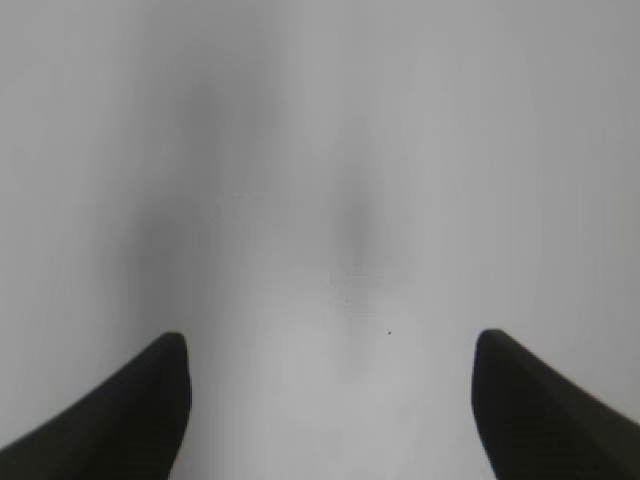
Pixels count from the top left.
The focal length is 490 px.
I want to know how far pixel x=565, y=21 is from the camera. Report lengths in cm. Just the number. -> 25.6
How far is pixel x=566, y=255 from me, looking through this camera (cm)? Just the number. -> 24.8
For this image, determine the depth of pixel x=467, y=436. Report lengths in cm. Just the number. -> 24.1
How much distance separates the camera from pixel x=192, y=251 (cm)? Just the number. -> 24.6
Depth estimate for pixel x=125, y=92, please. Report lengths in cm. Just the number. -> 25.0
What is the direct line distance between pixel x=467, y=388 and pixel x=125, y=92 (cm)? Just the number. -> 22.6
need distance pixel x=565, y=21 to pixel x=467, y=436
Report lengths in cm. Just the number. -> 21.5
